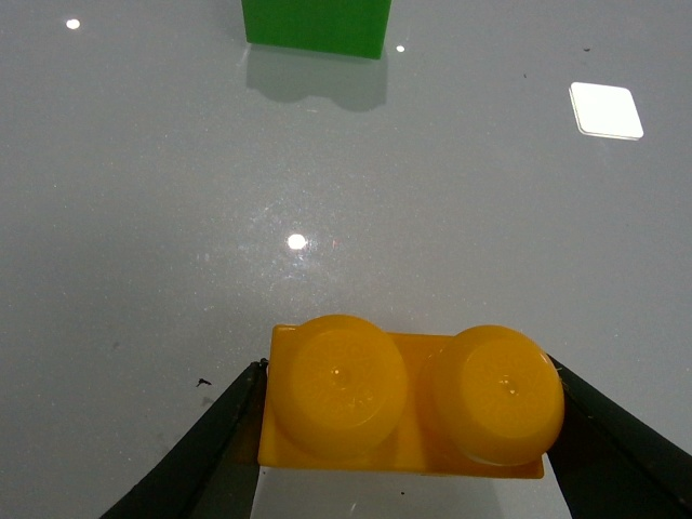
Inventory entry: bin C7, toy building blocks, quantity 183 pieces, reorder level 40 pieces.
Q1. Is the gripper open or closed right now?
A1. The gripper is closed on an orange block.

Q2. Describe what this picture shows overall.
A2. Two dark gripper fingers hold an orange toy block with two round studs above a smooth, shiny grey surface. Part of a green object shows at the top edge, and a small white square lies toward the upper right. Bright spots of light reflect off the surface, along with a few dark specks.

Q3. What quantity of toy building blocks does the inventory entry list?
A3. The entry lists a quantity of 183 pieces.

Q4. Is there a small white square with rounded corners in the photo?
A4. Yes, a small white square with rounded corners is lying on the surface.

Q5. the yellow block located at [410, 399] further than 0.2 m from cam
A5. No

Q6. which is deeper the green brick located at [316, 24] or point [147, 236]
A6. The green brick located at [316, 24]

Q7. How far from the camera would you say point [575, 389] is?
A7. 0.085 m

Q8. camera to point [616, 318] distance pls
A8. 0.158 m

